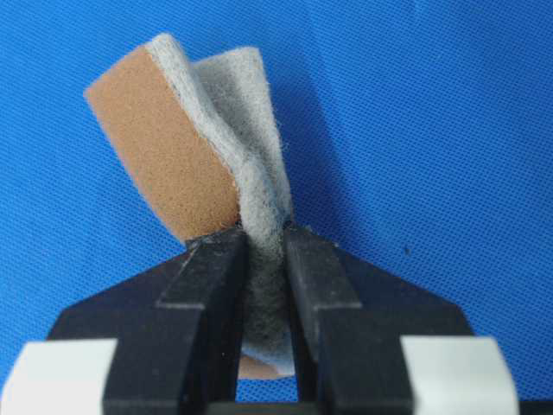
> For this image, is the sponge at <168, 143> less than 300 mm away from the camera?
yes
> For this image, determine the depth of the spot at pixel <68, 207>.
about 189 mm
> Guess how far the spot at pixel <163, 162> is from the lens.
about 163 mm
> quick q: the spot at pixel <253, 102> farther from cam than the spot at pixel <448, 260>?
no
